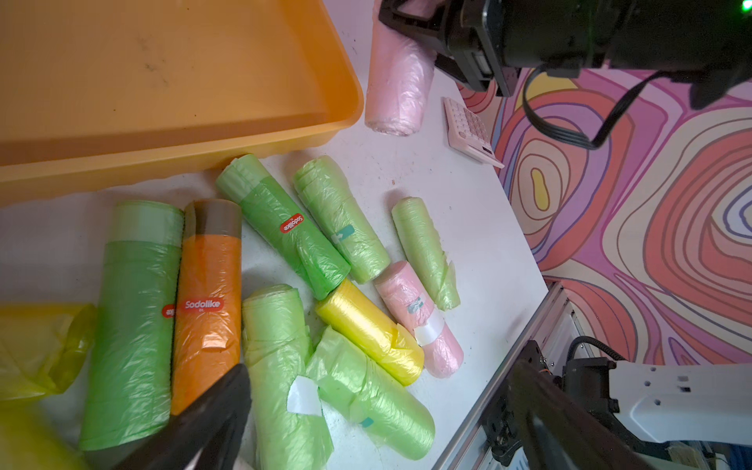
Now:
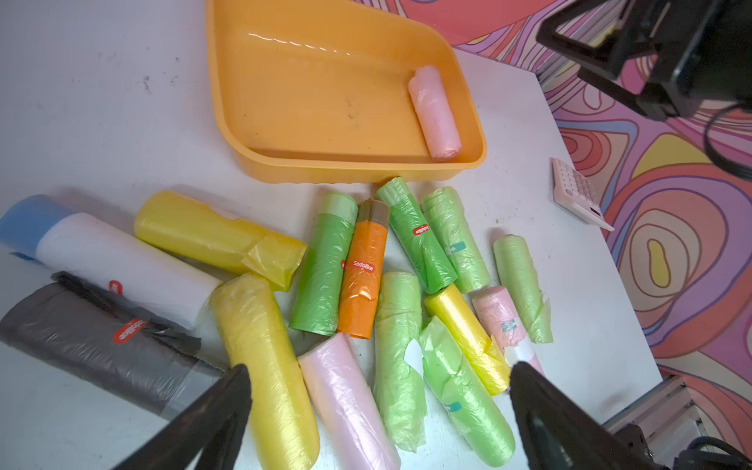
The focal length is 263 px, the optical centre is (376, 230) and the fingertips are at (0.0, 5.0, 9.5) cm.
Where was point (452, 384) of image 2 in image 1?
[359, 403]
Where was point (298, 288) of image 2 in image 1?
[88, 376]
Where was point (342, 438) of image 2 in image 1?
out of view
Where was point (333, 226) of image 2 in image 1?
[134, 259]
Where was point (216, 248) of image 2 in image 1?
out of view
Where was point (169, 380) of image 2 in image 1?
out of view
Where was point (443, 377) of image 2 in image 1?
[347, 399]
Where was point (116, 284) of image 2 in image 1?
out of view
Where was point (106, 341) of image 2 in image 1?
out of view
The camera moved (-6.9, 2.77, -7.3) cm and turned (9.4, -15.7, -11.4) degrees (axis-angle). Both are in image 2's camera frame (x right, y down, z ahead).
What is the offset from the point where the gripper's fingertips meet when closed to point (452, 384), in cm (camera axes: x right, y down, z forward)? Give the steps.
Match in image 1: (359, 403)
Lens distortion: small
Corrected for the turn = (359, 403) rotated by (-9.4, 15.7, 11.4) degrees = (390, 473)
Parallax in y = 473 - 384 = 89 px
Pixels from centre = 473 - 230 = 243 px
Depth = (focal length × move down - pixels from centre × move ahead) / parallax = (263 × 2.77 - 243 × (-7.3)) / 89 = (728.51 - (-1773.9)) / 89 = 2502.41 / 89 = 28.1 cm
Right of the camera ≈ 8.1 cm
Down from the camera ≈ 15.4 cm
From the fingertips = (right, down, depth) - fingertips = (8.1, 15.4, 28.1) - (0.0, 5.0, 9.5) = (8.1, 10.4, 18.6) cm
Would the fingertips close on that exact spot? no
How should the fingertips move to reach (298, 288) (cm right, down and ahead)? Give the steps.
Match in image 1: (88, 376)
Lens distortion: small
Corrected for the turn = (88, 376) rotated by (-9.4, 15.7, 11.4) degrees = (176, 349)
Parallax in x = 176 - 298 = -122 px
Pixels from centre = 176 - 376 = -200 px
Depth = (focal length × move right - pixels from centre × move ahead) / parallax = (263 × (-6.9) - (-200) × (-7.3)) / (-122) = (-1814.7 - 1460) / (-122) = -3274.7 / (-122) = 26.8 cm
Right of the camera ≈ -8.0 cm
Down from the camera ≈ 5.5 cm
From the fingertips = (right, down, depth) - fingertips = (-8.0, 5.5, 26.8) - (0.0, 5.0, 9.5) = (-8.0, 0.5, 17.3) cm
Would the fingertips close on that exact spot? no
